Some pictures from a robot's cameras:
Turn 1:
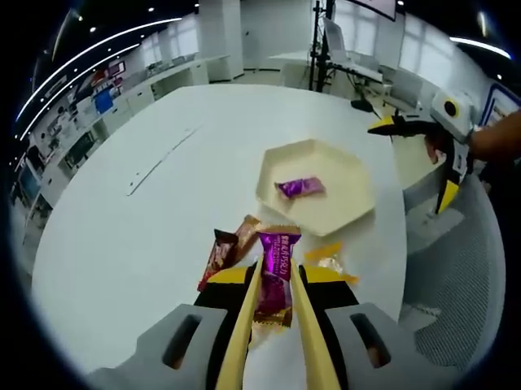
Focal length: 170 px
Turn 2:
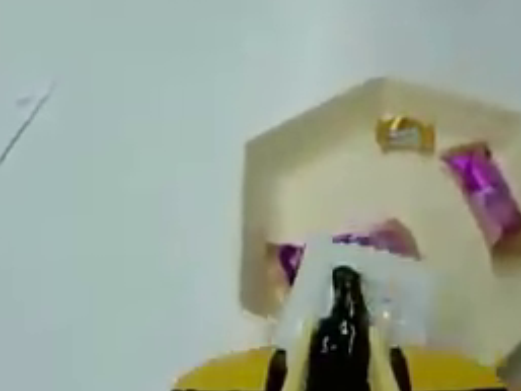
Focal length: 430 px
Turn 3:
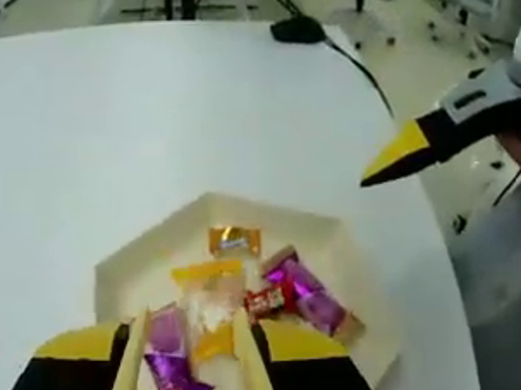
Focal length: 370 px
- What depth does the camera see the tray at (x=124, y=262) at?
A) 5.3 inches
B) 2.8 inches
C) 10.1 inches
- C) 10.1 inches
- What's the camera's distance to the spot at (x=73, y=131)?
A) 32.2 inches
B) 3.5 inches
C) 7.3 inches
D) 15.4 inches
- D) 15.4 inches
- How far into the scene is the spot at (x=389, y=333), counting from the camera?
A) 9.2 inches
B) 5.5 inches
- A) 9.2 inches
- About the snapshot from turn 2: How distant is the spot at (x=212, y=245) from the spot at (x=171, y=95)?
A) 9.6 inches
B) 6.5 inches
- B) 6.5 inches
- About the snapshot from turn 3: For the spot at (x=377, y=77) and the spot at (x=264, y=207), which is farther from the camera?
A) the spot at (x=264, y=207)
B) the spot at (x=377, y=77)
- B) the spot at (x=377, y=77)
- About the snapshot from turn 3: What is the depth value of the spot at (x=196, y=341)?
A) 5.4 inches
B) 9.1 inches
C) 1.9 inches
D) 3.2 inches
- B) 9.1 inches
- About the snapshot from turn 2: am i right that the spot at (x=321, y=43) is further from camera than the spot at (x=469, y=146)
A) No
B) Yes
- B) Yes
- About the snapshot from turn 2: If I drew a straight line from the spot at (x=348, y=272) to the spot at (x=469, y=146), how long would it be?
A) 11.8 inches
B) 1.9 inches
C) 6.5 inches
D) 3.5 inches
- C) 6.5 inches
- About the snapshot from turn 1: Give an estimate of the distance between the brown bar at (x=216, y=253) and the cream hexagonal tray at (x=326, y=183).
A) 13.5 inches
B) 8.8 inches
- B) 8.8 inches
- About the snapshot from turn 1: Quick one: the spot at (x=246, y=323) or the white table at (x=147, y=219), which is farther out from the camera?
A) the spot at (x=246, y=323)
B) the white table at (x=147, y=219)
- B) the white table at (x=147, y=219)
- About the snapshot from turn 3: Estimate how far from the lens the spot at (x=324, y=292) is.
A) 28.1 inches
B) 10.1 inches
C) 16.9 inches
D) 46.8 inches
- B) 10.1 inches
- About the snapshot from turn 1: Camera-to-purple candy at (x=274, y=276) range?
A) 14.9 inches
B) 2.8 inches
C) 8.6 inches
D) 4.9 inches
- D) 4.9 inches
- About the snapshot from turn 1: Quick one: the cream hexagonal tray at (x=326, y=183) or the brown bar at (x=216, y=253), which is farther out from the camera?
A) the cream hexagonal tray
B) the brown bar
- A) the cream hexagonal tray
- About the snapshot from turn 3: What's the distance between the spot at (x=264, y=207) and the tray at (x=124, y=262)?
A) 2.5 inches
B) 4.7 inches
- B) 4.7 inches
